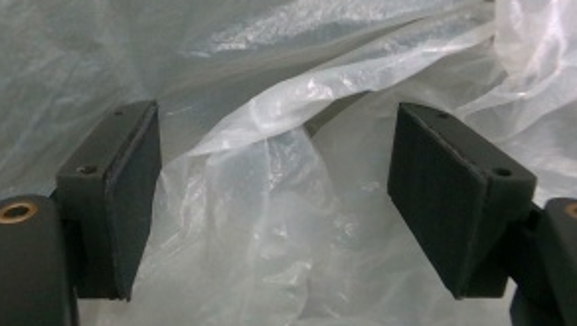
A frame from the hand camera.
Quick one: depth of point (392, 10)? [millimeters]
Roughly 294 mm from the viewpoint.
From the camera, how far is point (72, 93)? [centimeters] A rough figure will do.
Estimated at 24 cm.
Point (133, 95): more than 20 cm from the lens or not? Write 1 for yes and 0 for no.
1
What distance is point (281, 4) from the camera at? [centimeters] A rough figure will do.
It's about 28 cm away.
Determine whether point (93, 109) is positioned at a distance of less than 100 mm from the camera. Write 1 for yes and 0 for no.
0
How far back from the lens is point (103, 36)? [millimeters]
Its depth is about 252 mm.
